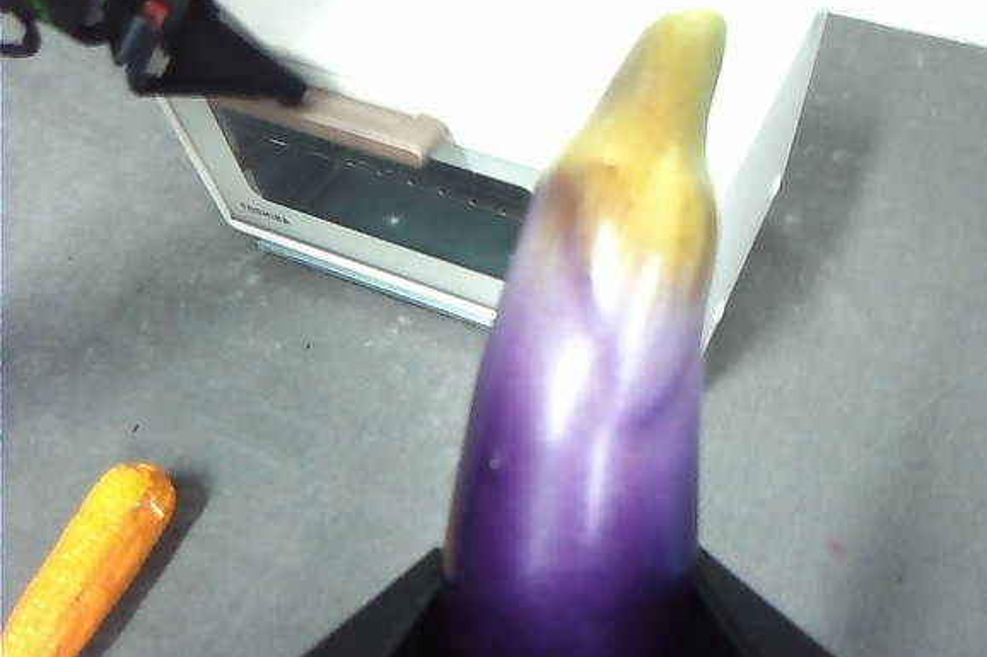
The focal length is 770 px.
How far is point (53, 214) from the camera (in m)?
0.621
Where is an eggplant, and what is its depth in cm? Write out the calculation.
Location: (589, 511)
Edges: (473, 395), (698, 409)
Span in pixels = √((698 - 473)² + (409 - 395)²) = 225 px
Physical span ≈ 2.8 cm
Depth = focal length · physical span / span in pixels = 770 · 2.8 / 225 = 9.6 cm
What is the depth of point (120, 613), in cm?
44.6
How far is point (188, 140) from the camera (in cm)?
50.7
